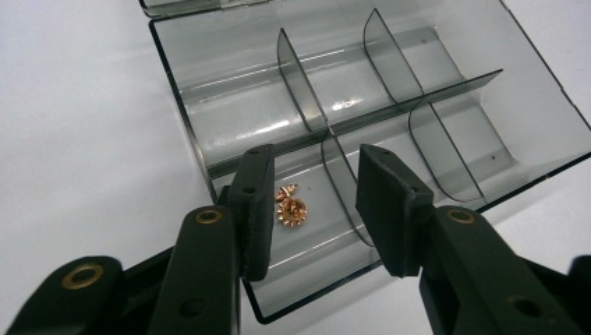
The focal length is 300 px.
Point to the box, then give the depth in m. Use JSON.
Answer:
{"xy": [183, 110], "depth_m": 0.112}

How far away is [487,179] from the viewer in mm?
181

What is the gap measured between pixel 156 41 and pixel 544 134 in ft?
0.66

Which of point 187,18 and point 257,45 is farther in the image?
point 257,45

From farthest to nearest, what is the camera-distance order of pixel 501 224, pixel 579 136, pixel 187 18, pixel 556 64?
pixel 556 64, pixel 501 224, pixel 579 136, pixel 187 18

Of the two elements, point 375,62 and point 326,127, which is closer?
point 326,127

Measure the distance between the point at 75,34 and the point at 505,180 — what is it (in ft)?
0.85

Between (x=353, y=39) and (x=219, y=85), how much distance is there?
3.53 inches

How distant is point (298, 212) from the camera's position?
14.9cm

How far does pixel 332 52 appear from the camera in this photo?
0.18 meters

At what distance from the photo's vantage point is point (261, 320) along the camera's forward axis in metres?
0.10

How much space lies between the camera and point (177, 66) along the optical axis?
0.16 m

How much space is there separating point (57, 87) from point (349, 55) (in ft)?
0.52

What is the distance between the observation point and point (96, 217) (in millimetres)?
136

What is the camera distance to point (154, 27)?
0.12 meters

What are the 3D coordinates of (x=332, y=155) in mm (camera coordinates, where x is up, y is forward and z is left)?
(6, 154, -19)

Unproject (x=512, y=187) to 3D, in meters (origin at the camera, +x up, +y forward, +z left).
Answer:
(-0.012, 0.184, -0.133)

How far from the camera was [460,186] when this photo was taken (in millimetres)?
163
